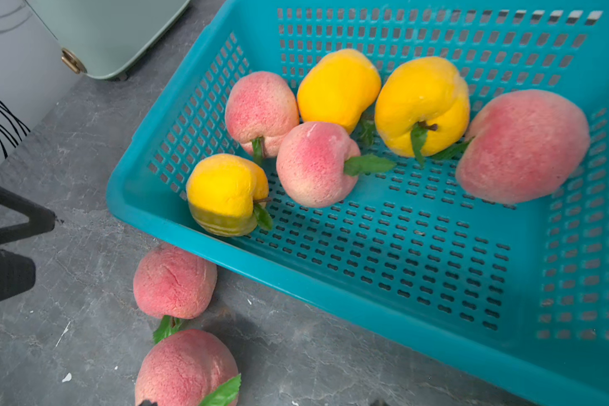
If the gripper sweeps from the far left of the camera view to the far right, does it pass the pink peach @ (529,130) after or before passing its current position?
After
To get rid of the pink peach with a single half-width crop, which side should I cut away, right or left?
Right
